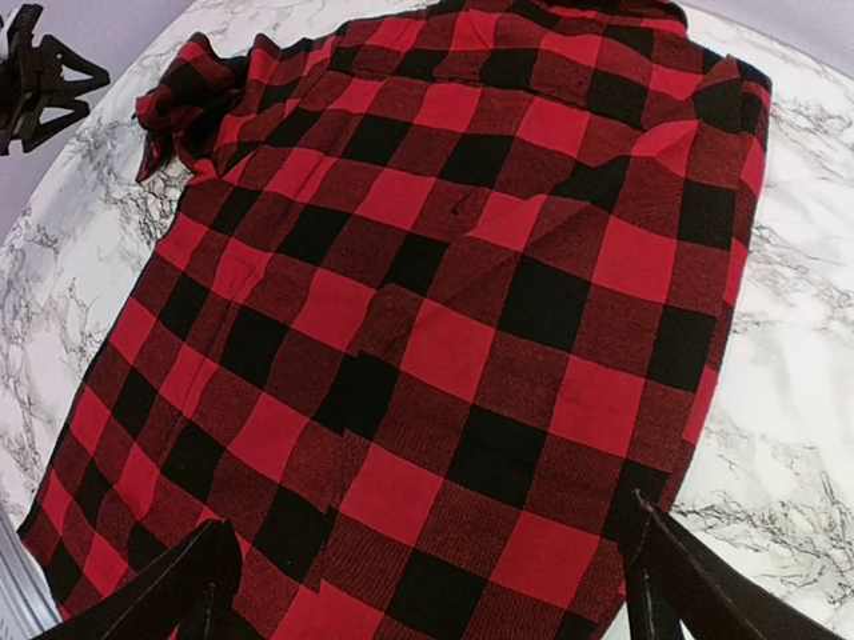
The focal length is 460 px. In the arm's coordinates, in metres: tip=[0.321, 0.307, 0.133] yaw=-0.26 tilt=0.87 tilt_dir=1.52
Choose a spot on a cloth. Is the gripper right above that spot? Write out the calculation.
Cloth: at (422, 327)
Going straight down, the gripper lands at: (478, 520)
Error right in the image ≈ -0.023 m
Error up in the image ≈ 0.093 m
Image right, in the arm's axes = (cos(yaw), sin(yaw)) = (cos(-0.26), sin(-0.26)) = (0.966, -0.257)
Image up, in the arm's axes = (-sin(yaw), cos(yaw)) = (0.257, 0.966)
Move = error right × image right + error up × image up = -0.023 × (0.966, -0.257) + 0.093 × (0.257, 0.966) = (0.002, 0.096) m
Target = tip + move = (0.321, 0.307) + (0.002, 0.096) = (0.323, 0.403) m
Length of the move = √(0.002² + 0.096²) = 0.096 m
Lined up (within 0.02 m)? 0.096 ≥ 0.02, so no
